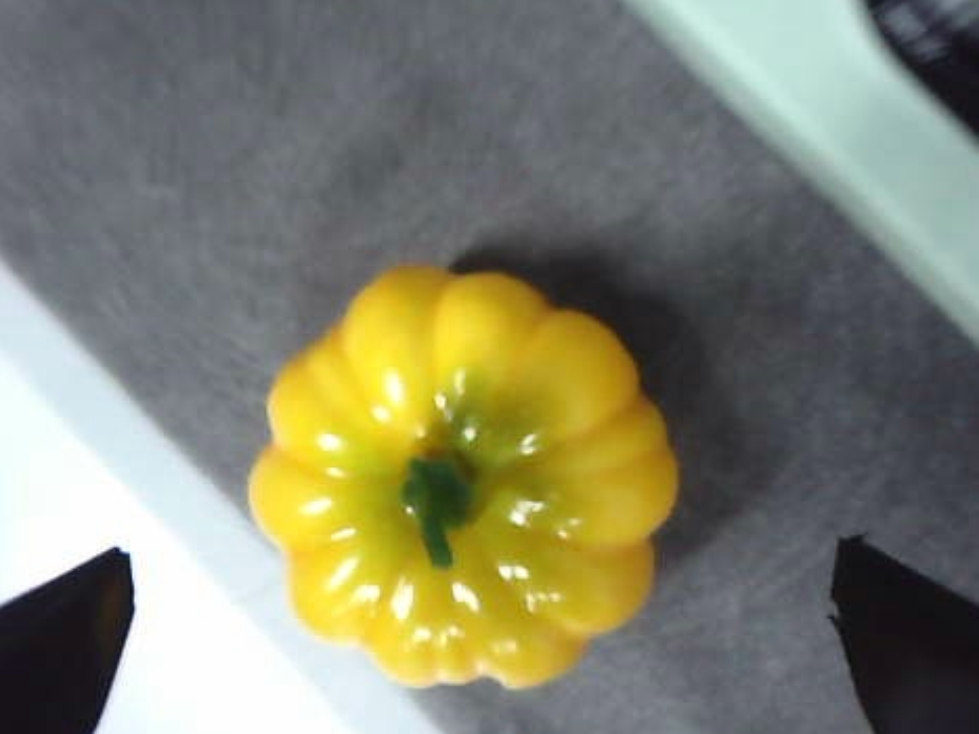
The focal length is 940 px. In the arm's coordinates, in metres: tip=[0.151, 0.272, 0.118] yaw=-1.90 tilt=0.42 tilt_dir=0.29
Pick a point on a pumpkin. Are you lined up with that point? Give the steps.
Pumpkin: pixel (462, 472)
Spot straight below the gripper: (549, 509)
Error right in the image ≈ -0.016 m
Error up in the image ≈ 0.006 m
Image right, in the arm's axes = (cos(yaw), sin(yaw)) = (cos(-1.90), sin(-1.90)) = (-0.323, -0.946)
Image up, in the arm's axes = (-sin(yaw), cos(yaw)) = (0.946, -0.323)
Move = error right · image right + error up · image up = -0.016 · (-0.323, -0.946) + 0.006 · (0.946, -0.323) = (0.011, 0.013) m
Target = tip + move = (0.151, 0.272) + (0.011, 0.013) = (0.162, 0.285) m
Distance to move = √(0.011² + 0.013²) = 0.017 m
Lined up (within 0.02 m)? 0.017 < 0.02, so yes
